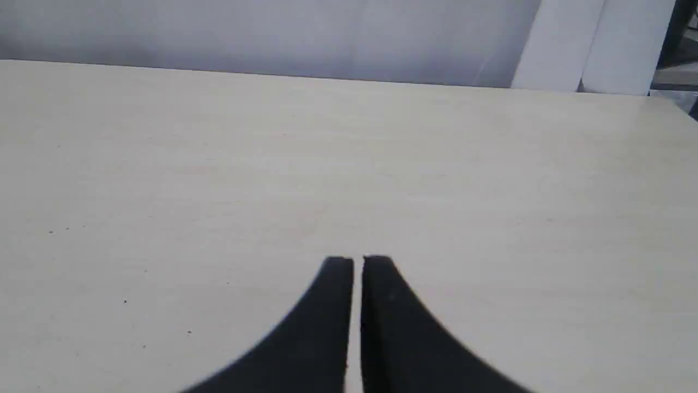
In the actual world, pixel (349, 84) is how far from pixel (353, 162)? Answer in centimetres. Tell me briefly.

About 19.9 cm apart.

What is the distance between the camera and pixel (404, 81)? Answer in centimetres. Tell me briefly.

I'd say 71.0 cm.

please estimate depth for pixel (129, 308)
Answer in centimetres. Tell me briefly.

Roughly 31.9 cm from the viewpoint.

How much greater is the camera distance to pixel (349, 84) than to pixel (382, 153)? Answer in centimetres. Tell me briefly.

14.5 cm more distance.

